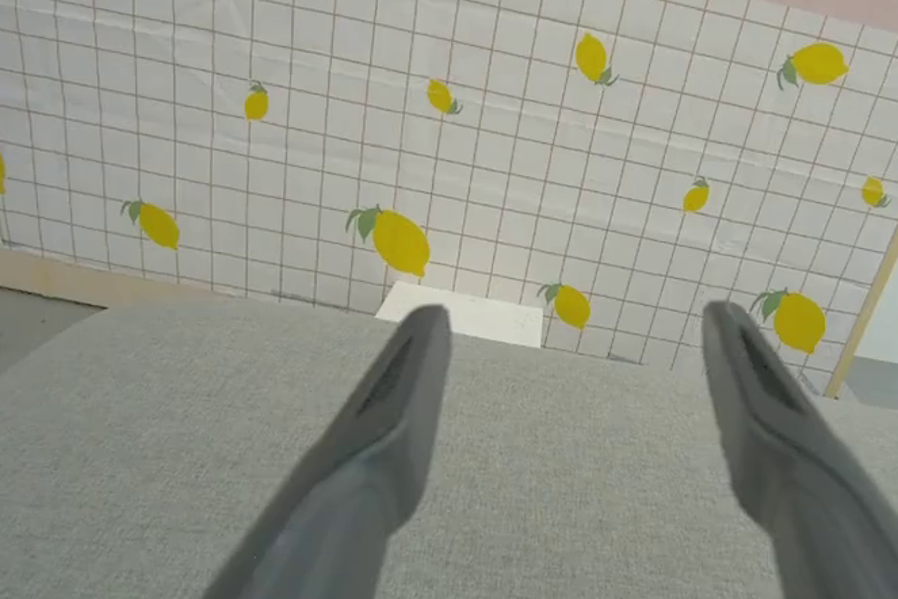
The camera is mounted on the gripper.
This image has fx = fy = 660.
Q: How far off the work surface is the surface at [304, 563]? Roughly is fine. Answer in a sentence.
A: Its height is 16 centimetres.
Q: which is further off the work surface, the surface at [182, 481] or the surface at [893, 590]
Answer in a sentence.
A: It's the surface at [893, 590].
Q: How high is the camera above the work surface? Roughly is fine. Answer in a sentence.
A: The camera is at 22 centimetres.
